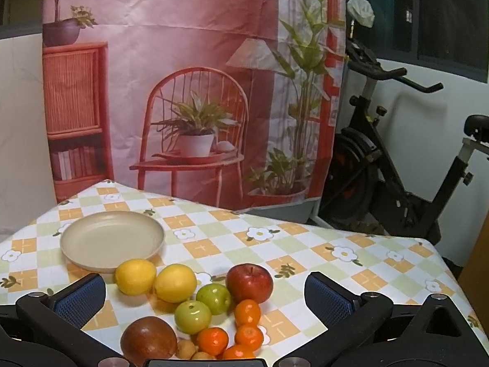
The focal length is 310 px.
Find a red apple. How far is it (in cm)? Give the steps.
Location: (247, 280)
Edge pixels: (225, 281), (273, 284)
Apparent span = √((273 - 225)² + (284 - 281)²) = 48 px
Physical span ≈ 6.8 cm
Distance from the camera = focal length · physical span / apparent span = 310 · 6.8 / 48 = 43.9 cm
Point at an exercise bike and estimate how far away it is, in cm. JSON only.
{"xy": [364, 181], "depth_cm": 135.4}
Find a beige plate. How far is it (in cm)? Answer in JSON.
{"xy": [98, 241], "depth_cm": 56.0}
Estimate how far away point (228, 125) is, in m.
1.154
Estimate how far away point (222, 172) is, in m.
1.230
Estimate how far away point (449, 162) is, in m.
1.123
